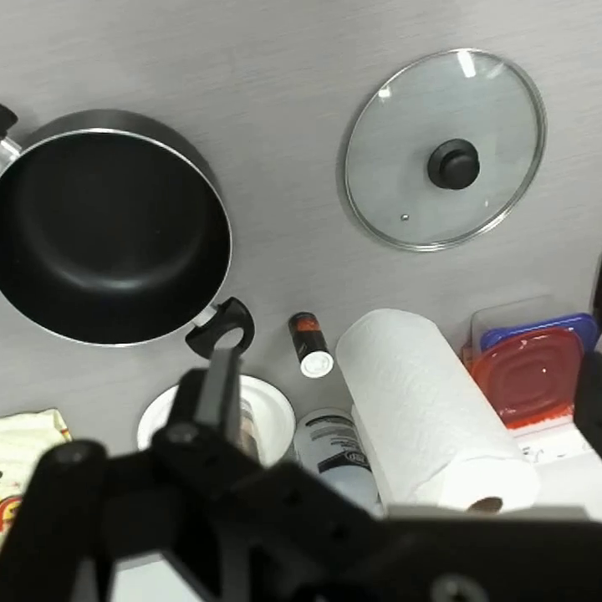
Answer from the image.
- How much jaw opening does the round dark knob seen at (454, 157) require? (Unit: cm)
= 5.7
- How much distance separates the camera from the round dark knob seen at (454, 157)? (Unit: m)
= 0.688
